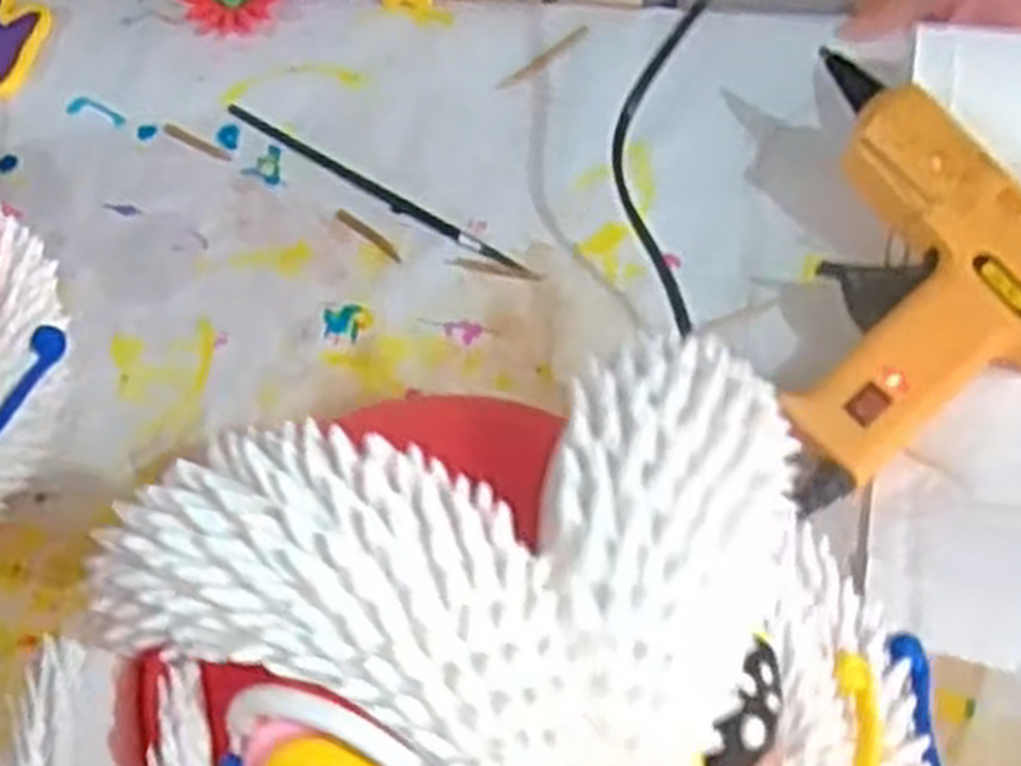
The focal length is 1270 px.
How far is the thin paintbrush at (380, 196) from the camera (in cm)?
51.8
